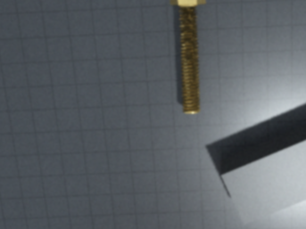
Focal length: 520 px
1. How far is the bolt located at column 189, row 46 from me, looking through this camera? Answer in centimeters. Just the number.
42.8
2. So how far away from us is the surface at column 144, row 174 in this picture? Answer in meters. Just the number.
0.479
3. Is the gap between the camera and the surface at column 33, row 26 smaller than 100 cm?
Yes.
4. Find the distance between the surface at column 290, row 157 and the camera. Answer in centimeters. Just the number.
42.1
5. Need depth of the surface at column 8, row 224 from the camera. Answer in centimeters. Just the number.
50.4
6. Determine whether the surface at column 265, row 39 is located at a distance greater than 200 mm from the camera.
Yes.
